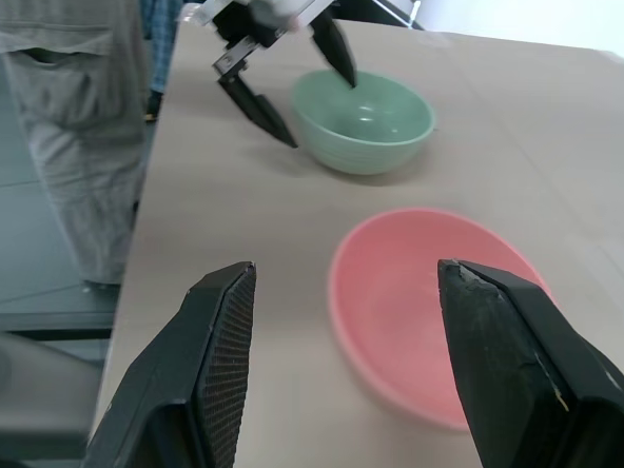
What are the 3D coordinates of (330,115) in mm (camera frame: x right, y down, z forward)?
(19, -119, 416)

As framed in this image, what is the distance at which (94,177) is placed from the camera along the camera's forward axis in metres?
0.813

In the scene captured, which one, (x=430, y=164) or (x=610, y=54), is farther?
(x=610, y=54)

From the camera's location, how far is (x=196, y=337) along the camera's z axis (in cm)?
6.6

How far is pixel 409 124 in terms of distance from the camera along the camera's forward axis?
0.419 m

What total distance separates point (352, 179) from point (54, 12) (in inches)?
19.66

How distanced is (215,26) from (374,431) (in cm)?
28.4

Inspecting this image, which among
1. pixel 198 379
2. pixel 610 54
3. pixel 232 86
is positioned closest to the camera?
pixel 198 379

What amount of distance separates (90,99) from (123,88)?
5.8 centimetres

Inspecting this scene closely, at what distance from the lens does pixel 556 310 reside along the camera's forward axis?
0.070 m

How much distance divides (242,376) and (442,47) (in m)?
0.678

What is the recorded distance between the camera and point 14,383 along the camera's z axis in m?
0.338

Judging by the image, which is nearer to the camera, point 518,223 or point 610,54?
point 518,223

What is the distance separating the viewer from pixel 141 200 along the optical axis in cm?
31.9

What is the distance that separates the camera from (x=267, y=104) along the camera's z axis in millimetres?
342

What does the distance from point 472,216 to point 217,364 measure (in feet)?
1.142

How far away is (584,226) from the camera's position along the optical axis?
39.2 centimetres

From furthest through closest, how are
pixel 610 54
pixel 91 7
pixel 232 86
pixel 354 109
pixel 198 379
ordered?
pixel 610 54, pixel 91 7, pixel 354 109, pixel 232 86, pixel 198 379

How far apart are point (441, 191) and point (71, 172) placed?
0.700 metres

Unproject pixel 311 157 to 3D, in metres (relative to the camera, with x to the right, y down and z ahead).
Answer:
(0.000, -0.071, 0.384)

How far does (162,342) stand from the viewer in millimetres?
67

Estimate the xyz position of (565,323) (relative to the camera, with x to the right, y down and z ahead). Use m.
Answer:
(0.041, 0.014, 0.067)

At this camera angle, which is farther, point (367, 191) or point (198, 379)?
point (367, 191)
